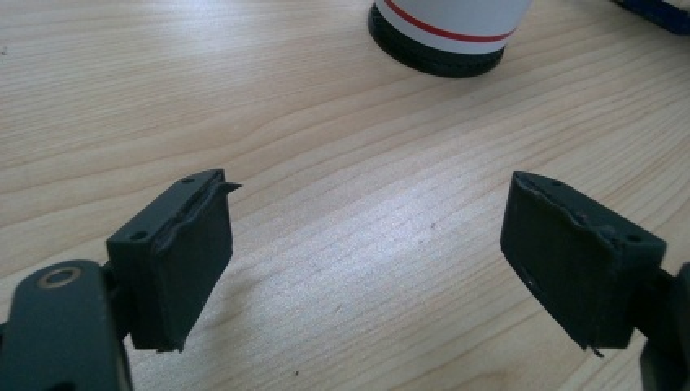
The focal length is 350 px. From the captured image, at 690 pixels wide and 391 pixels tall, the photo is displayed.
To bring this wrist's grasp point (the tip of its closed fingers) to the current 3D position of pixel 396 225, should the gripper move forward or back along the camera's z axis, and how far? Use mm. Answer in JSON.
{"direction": "forward", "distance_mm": 31}

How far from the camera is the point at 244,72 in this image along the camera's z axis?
0.568ft

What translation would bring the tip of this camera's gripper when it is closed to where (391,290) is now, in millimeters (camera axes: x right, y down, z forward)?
(12, 38, 17)

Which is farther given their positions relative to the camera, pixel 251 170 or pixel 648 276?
pixel 251 170

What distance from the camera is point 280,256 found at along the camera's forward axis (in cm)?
12.6

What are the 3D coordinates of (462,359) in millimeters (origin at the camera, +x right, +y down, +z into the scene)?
(39, 53, 115)

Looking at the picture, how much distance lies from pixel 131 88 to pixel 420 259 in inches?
5.76

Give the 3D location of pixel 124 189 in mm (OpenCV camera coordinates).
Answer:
(-83, -2, 131)

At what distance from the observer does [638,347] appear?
116 mm

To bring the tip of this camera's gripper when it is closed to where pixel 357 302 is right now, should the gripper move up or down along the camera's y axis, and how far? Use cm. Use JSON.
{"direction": "down", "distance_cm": 4.1}

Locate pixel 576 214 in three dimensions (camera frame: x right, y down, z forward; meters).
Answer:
(0.049, 0.004, 0.075)

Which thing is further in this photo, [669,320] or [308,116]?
[308,116]

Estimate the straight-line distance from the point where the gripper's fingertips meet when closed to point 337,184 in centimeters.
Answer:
3.9

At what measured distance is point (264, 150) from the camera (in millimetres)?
150

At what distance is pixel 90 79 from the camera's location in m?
0.158

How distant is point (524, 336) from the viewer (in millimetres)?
122

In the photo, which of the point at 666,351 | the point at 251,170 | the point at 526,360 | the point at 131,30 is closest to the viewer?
the point at 666,351

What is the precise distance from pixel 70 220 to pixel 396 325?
118 millimetres

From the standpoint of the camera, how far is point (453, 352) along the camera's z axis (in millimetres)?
116

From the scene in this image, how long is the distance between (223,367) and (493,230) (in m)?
0.111

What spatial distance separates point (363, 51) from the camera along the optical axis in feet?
0.639

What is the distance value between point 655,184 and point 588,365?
4.14 inches

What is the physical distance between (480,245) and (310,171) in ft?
0.245

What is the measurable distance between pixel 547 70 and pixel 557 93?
0.77 inches

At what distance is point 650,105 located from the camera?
205 mm

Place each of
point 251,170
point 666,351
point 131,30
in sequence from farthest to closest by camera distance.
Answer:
point 131,30
point 251,170
point 666,351

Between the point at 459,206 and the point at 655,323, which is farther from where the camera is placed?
the point at 459,206
